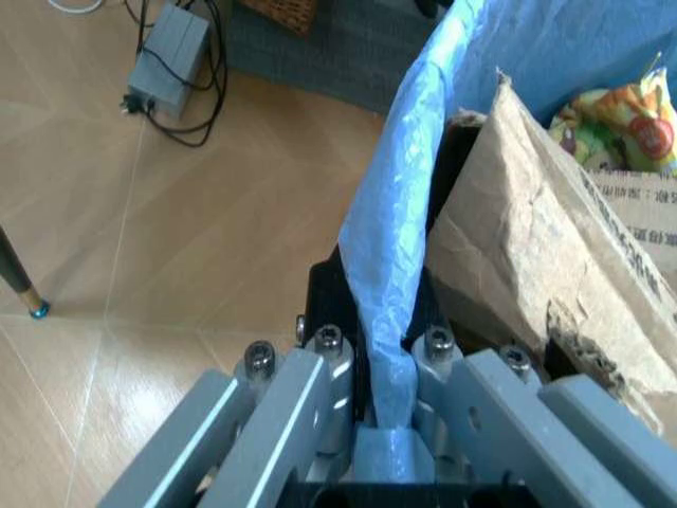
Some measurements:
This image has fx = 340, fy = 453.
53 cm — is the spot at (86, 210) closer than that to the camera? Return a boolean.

False

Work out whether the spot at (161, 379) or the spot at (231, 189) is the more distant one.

The spot at (231, 189)

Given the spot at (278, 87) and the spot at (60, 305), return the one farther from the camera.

The spot at (278, 87)

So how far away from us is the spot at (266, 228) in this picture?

Approximately 90.8 cm

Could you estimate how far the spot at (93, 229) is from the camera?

Approximately 79.5 cm

